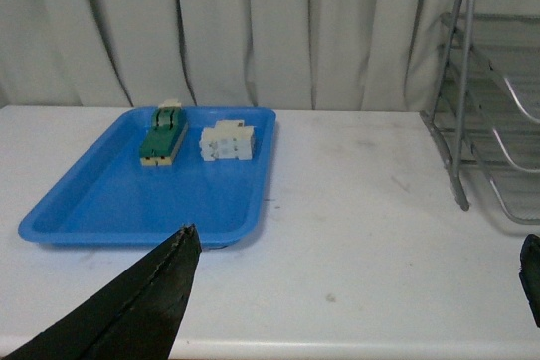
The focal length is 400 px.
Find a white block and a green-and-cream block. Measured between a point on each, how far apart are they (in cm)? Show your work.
White block: at (226, 142), depth ≈ 59.6 cm
Green-and-cream block: at (162, 133), depth ≈ 61.7 cm
Offset in the image plane ≈ 10.6 cm
Depth offset = 61.7 − 59.6 = 2.1 cm
Distance = √(offset in the image plane² + depth offset²) = √(10.6² + 2.1²) = 10.8 cm
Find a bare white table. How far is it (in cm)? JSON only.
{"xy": [358, 232], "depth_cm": 48.0}
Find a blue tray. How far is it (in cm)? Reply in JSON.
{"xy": [98, 202], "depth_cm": 52.8}
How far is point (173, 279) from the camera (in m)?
0.085
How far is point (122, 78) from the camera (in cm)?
72.3
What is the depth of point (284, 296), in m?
0.400
